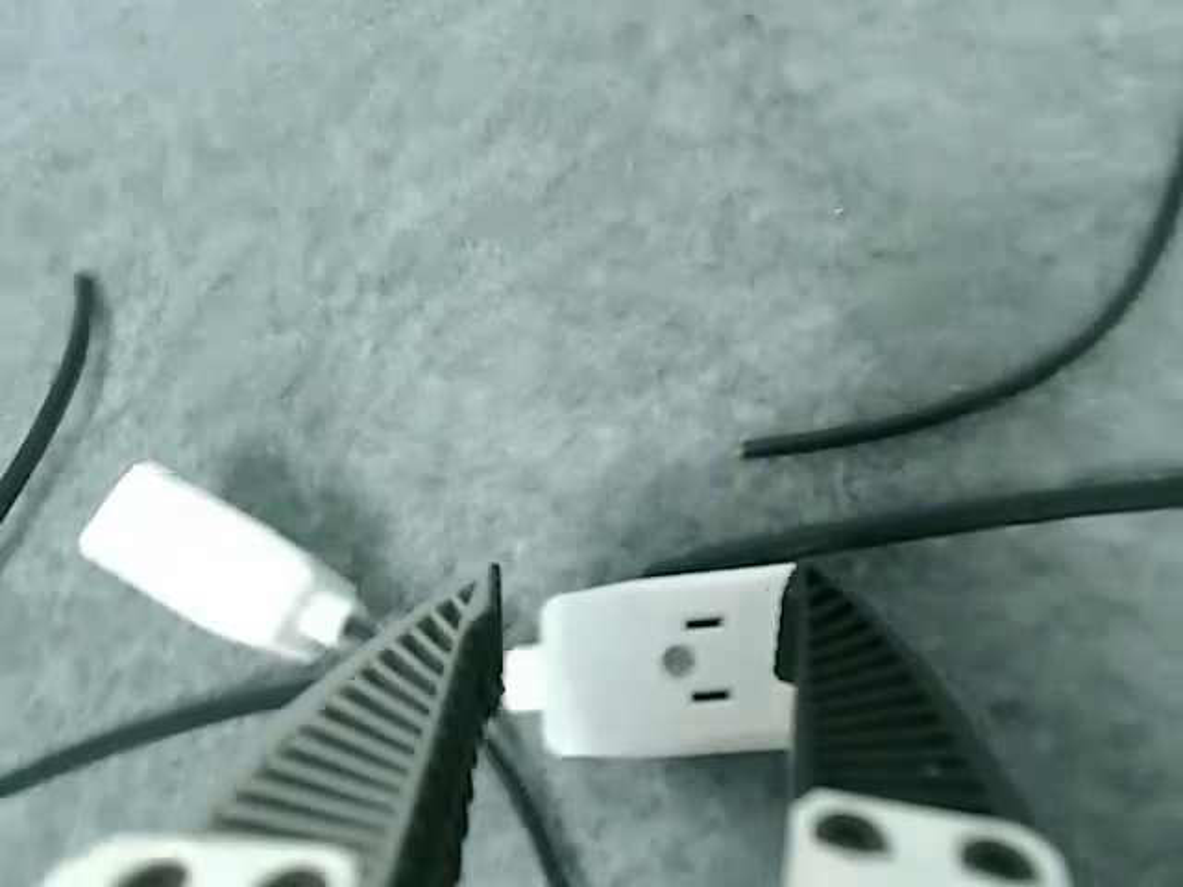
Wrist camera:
Q: If a card slides sideways across the lens and the white face-up socket is still visible after the small white block at pixel column 207, row 560 is hidden, which side did the card come from, right or left?
A: left
Q: To find the white face-up socket in the image after spotting the small white block at pixel column 207, row 560, should I look left or right?
A: right
